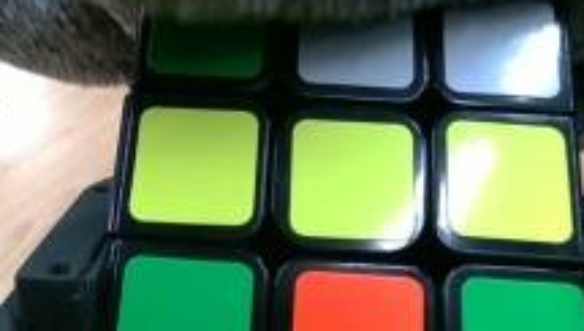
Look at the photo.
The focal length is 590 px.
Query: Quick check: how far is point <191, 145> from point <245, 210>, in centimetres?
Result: approx 1.2 centimetres
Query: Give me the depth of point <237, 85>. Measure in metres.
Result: Approximately 0.083 metres.
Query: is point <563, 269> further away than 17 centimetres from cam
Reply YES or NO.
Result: NO
